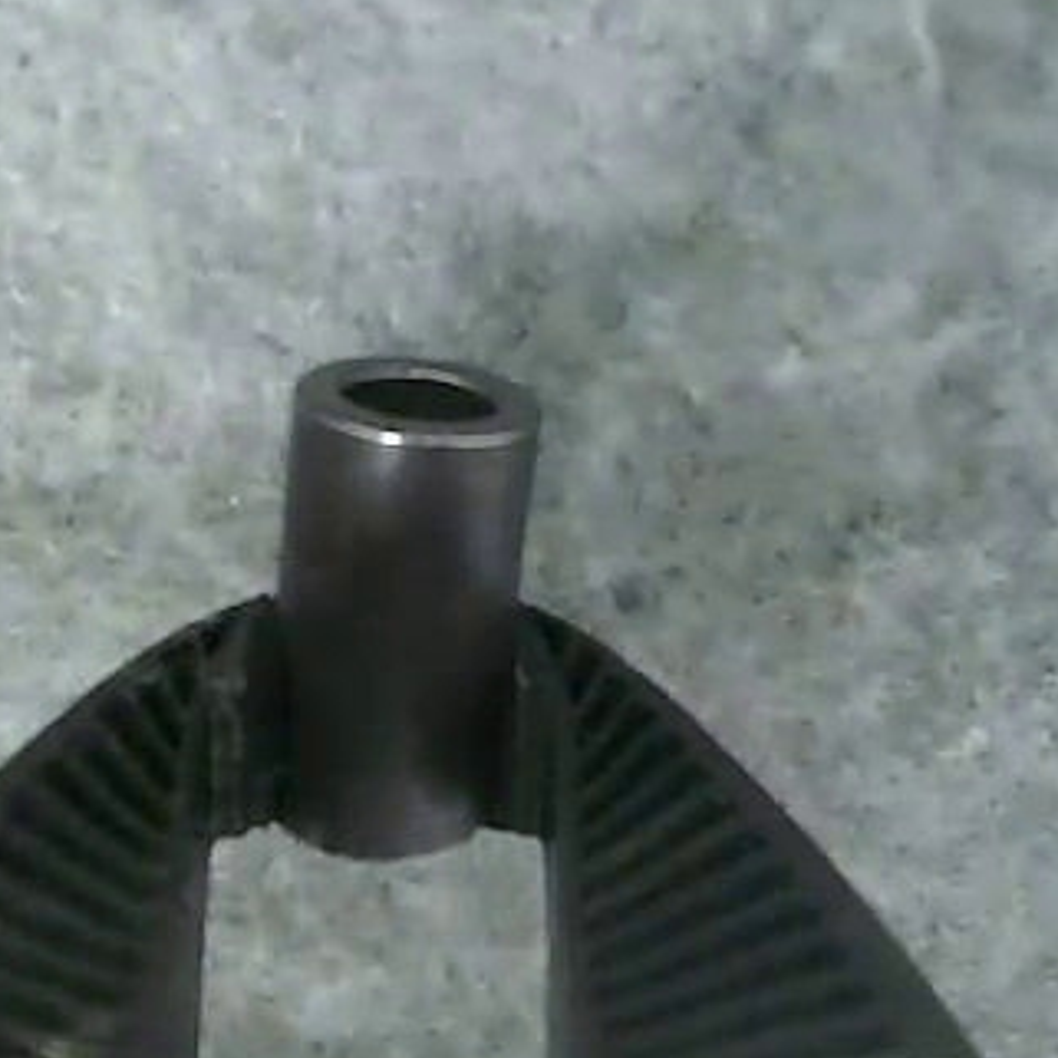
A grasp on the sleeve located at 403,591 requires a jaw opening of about 2 cm.
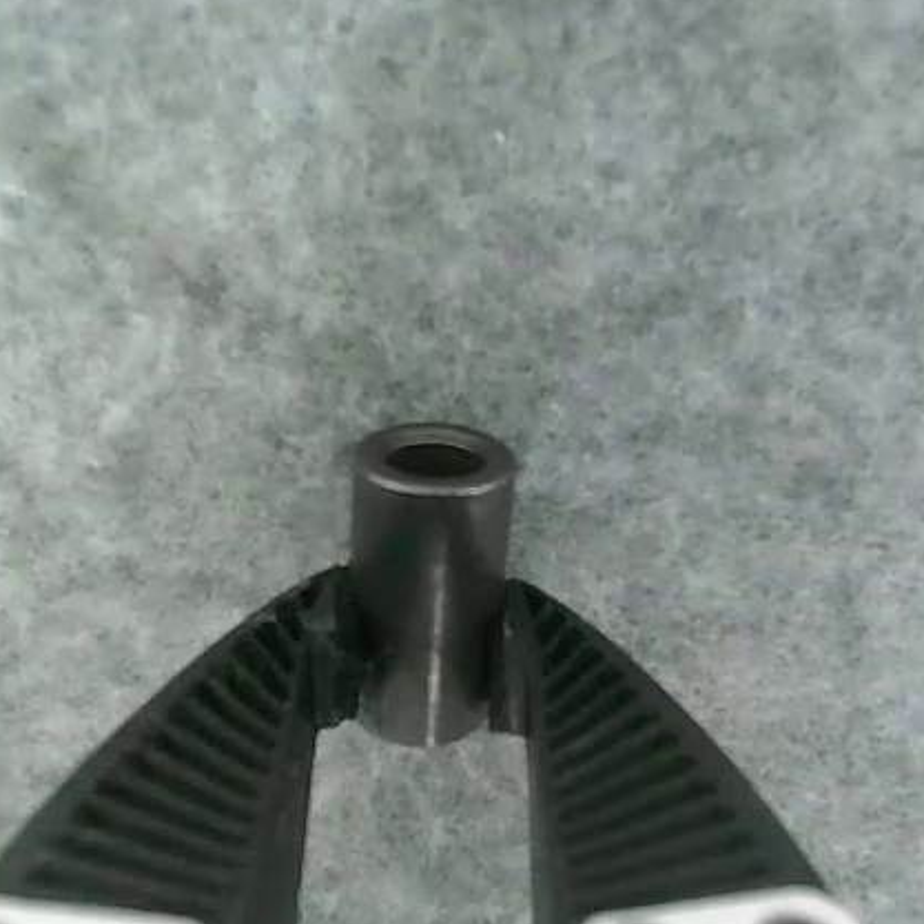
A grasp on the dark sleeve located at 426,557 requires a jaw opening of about 2 cm.
